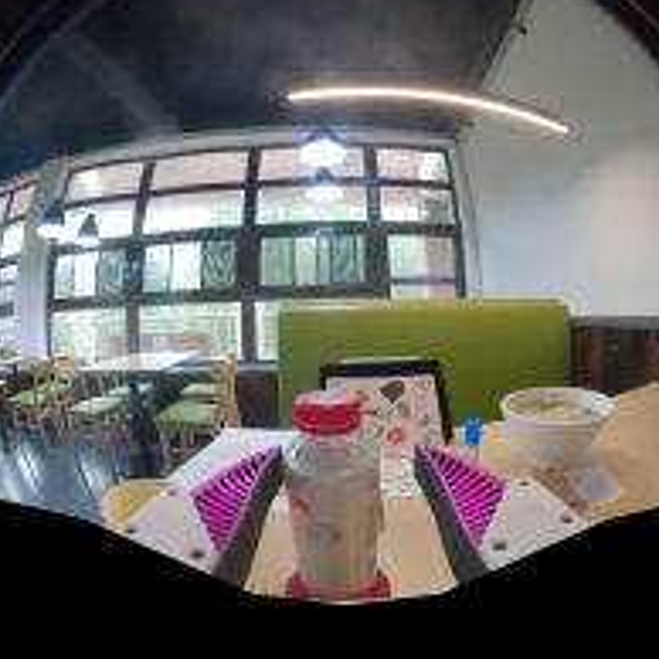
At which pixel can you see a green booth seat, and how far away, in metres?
[426, 348], 1.246 metres

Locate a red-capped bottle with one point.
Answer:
(334, 494)

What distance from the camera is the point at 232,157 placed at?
106.72 inches

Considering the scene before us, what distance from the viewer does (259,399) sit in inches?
102.58

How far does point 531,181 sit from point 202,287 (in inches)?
115.21

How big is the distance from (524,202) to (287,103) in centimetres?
226.4

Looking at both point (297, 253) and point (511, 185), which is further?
point (297, 253)

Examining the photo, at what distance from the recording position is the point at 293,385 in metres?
1.308

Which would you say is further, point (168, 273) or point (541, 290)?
point (168, 273)

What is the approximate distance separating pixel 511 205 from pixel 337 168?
1.926m

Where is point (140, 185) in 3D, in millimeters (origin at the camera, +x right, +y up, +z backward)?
(-2203, 1659, -2575)

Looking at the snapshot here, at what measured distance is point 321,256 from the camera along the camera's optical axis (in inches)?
113.35

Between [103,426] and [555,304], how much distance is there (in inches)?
113.08

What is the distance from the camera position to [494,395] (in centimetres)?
120.6

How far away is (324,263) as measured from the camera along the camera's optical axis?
2.881m

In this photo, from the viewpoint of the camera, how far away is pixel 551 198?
1107 millimetres

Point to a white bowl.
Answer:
(558, 422)

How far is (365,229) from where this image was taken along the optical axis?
2.879 meters

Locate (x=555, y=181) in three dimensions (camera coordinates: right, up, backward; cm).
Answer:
(114.7, 77.9, -103.6)
